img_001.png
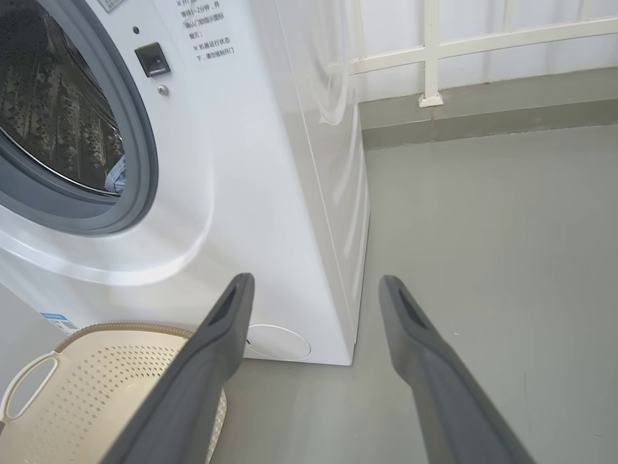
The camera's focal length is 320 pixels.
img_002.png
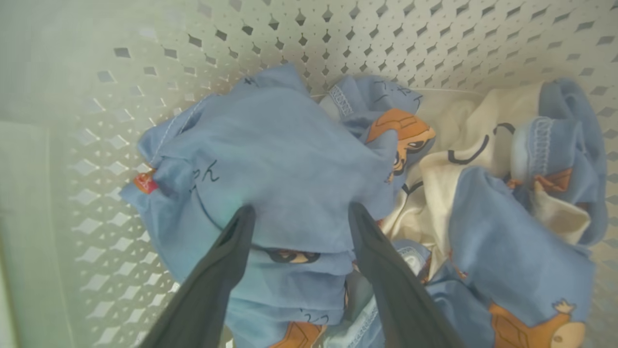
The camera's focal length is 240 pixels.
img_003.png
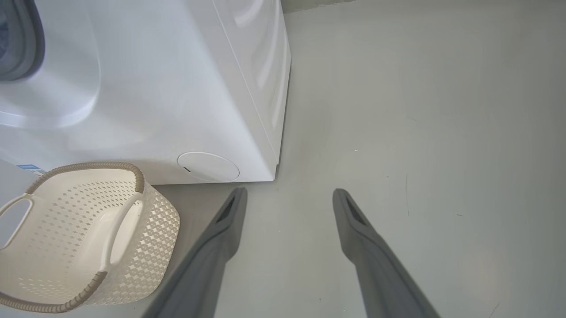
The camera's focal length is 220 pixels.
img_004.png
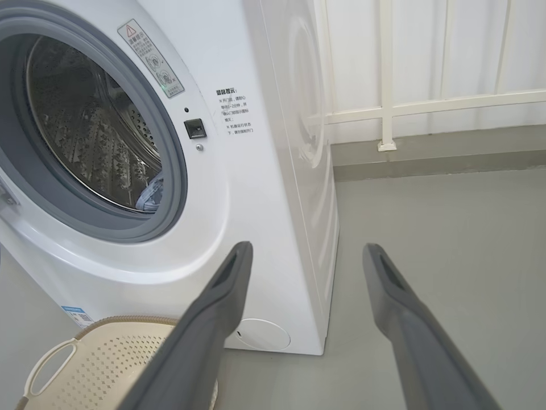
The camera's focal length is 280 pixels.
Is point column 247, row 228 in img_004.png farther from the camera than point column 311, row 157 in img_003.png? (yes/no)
No.
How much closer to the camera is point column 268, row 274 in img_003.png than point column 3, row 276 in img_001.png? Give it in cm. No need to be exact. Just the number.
16
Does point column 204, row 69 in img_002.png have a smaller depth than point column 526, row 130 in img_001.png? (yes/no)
Yes.
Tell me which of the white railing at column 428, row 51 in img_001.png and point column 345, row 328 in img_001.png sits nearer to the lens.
point column 345, row 328 in img_001.png
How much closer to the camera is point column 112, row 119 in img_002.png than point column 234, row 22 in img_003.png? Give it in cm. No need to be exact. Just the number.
14
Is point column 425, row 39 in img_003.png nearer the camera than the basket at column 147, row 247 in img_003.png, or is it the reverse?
basket at column 147, row 247 in img_003.png
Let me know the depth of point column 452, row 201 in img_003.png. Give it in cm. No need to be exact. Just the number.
33
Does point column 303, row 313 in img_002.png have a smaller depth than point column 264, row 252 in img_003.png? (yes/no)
Yes.
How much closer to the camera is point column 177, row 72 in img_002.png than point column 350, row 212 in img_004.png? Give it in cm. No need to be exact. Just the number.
78
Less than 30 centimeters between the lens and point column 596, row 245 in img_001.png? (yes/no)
No.
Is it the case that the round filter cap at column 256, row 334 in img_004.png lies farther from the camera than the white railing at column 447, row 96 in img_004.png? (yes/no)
No.
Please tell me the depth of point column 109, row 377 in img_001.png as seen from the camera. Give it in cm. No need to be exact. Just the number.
53
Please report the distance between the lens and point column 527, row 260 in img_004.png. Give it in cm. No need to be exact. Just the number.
57
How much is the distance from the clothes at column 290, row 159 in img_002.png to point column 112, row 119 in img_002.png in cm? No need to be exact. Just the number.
9
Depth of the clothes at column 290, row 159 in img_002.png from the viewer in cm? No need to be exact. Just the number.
10
